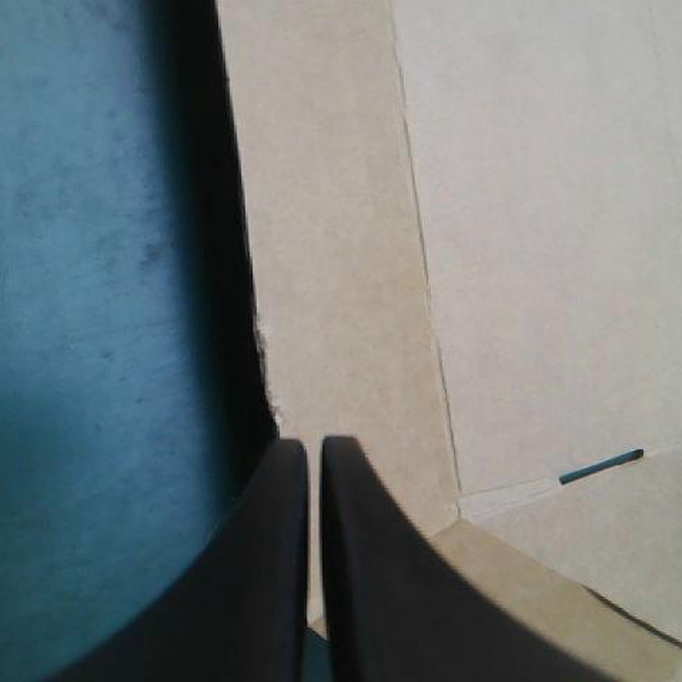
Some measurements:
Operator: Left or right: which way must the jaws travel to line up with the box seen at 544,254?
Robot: right
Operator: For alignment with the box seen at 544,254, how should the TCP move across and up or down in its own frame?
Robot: right 10.7 cm, down 2.1 cm
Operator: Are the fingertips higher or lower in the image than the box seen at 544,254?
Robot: lower
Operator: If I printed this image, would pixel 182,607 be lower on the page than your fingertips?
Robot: yes
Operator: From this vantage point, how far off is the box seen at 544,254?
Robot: 32.1 cm
